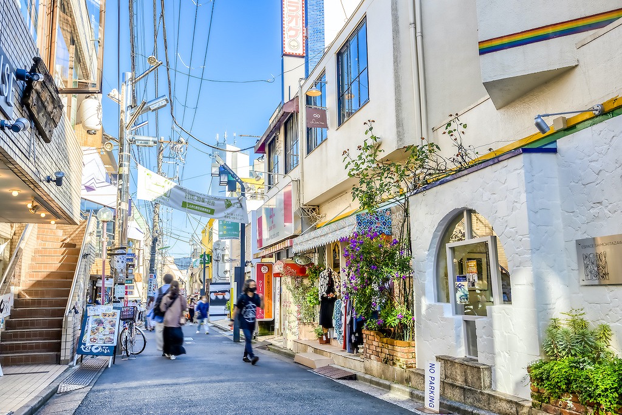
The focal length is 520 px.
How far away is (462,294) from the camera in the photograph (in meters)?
8.49

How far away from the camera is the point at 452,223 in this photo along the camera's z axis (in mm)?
8891

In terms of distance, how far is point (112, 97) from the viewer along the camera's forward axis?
19.7 meters

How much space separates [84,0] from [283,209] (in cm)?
892

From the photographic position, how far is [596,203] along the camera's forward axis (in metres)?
6.42

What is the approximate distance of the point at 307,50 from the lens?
20875mm

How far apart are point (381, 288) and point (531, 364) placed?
3.87 metres

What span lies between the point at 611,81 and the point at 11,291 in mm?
13075

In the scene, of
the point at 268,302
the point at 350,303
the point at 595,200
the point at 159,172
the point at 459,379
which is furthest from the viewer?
the point at 159,172

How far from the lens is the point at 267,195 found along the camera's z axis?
73.4ft

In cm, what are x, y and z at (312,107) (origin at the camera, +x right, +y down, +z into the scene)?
(4, -283, 1475)

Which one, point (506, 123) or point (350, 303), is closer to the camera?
point (506, 123)

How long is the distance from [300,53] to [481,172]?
16.3m

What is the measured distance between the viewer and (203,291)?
181 ft

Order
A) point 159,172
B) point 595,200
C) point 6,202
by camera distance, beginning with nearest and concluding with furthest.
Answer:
point 595,200 → point 6,202 → point 159,172

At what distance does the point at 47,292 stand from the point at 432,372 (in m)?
11.3

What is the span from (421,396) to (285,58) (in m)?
17.4

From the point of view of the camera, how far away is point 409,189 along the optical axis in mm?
10133

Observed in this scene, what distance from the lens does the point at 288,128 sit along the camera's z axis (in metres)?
19.7

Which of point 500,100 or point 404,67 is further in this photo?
point 404,67

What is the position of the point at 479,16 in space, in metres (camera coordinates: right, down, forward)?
(2.68, -3.03, 8.30)

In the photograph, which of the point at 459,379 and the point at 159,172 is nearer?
the point at 459,379

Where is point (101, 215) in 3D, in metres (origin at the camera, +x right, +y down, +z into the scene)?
(-7.39, 0.28, 18.42)
